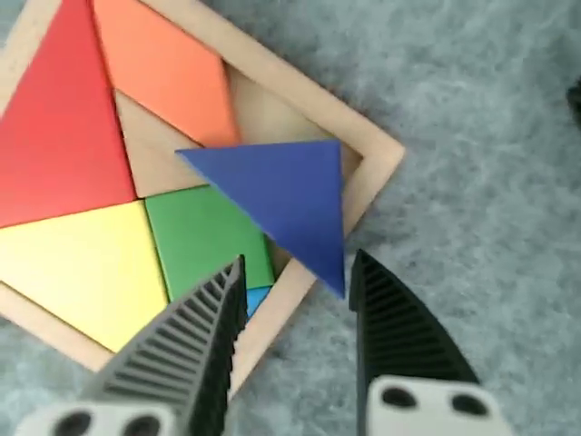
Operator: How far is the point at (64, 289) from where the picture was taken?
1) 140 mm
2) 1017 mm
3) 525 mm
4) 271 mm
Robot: 1
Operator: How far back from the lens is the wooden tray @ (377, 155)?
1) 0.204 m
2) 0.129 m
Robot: 2
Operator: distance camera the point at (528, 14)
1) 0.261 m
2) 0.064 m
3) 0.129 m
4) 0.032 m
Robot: 3
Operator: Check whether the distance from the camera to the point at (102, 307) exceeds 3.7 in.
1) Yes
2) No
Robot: 1
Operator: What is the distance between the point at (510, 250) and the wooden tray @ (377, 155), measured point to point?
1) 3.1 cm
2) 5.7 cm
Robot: 2
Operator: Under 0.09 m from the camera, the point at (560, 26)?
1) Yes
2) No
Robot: 2
